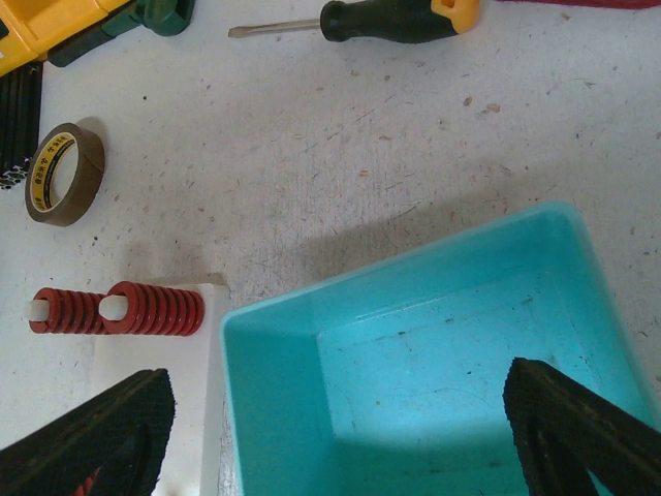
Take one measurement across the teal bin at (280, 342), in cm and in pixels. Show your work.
Real size ≈ 14.3 cm
Opposite edges: (235, 453), (618, 320)
Size in the image = √((618 - 235)² + (453 - 320)²) = 405 px
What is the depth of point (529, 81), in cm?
20.4
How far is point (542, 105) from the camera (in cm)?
19.9
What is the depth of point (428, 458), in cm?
18.9
